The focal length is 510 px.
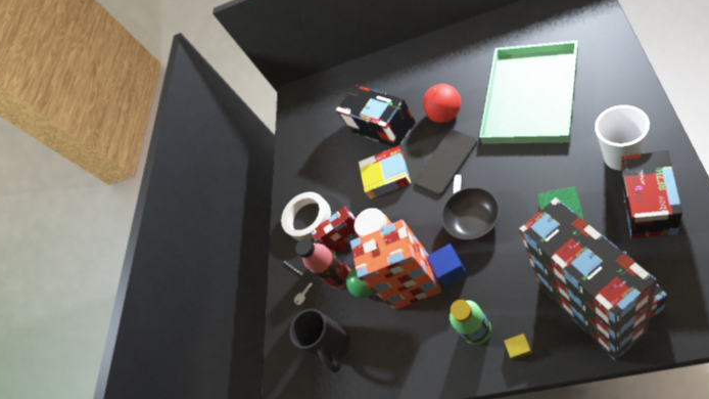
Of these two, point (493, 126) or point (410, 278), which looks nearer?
point (410, 278)

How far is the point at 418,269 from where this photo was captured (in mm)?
790

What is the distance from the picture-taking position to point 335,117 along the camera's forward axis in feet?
3.93

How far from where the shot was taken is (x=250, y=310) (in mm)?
1177

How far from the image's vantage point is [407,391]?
81.8 centimetres

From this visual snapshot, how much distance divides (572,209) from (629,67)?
1.107ft

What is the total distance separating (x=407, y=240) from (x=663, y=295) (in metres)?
0.36

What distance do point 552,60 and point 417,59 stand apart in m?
0.31

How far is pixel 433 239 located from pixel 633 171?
1.163 feet

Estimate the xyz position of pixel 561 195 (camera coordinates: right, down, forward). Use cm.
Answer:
(34.8, -0.6, 83.5)

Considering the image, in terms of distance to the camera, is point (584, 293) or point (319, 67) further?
point (319, 67)

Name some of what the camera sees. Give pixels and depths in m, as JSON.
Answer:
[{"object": "block", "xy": [517, 347], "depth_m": 0.760}, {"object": "bottle", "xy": [470, 321], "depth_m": 0.740}, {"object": "box", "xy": [650, 194], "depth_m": 0.730}, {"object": "mug", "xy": [327, 344], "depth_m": 0.842}]

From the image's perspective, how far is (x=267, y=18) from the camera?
1.17 meters

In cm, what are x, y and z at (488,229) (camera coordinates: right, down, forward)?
(23.1, 5.2, 86.0)

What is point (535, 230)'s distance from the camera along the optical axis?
633mm

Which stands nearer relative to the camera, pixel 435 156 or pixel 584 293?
pixel 584 293

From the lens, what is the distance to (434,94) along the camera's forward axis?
39.69 inches

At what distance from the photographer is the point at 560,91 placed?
96.9 centimetres
